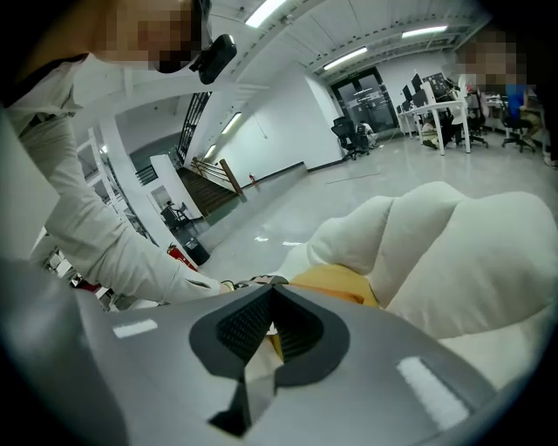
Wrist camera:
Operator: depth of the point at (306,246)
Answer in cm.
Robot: About 62.6cm.
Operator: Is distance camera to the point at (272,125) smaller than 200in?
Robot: yep
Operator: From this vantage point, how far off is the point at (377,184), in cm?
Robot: The camera is 129.0cm from the point at (377,184).
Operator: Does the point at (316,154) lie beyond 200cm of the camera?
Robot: yep
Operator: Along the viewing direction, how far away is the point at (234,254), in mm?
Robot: The point at (234,254) sits about 1419mm away.
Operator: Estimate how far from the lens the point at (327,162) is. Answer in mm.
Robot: Around 3146mm.
